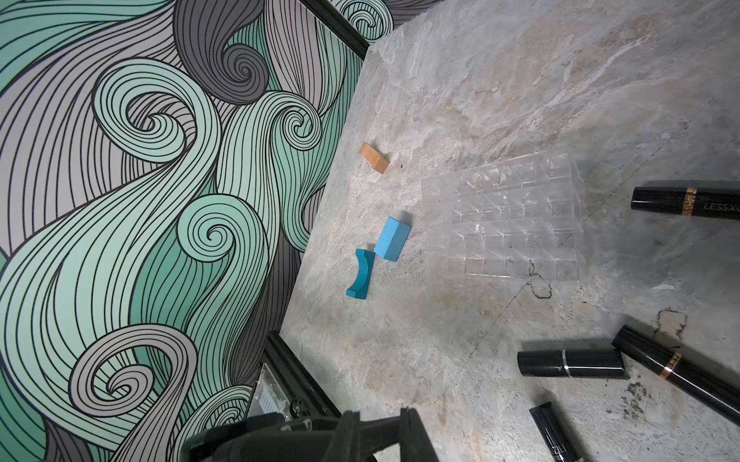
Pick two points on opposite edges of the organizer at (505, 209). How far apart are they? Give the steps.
True size ≈ 12.2 cm
Edge pixels: (502, 161), (504, 277)
Size in the image = √((504 − 502)² + (277 − 161)²) = 116 px
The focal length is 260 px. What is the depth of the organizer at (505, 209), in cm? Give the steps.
Depth = focal length × true size / size in the image = 260 × 12.2 / 116 = 27.3 cm
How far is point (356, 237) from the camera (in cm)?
46.8
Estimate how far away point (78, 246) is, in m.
0.395
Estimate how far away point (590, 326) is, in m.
0.221
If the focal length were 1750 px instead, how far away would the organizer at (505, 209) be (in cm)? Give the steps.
Depth = focal length × true size / size in the image = 1750 × 12.2 / 116 = 184.1 cm
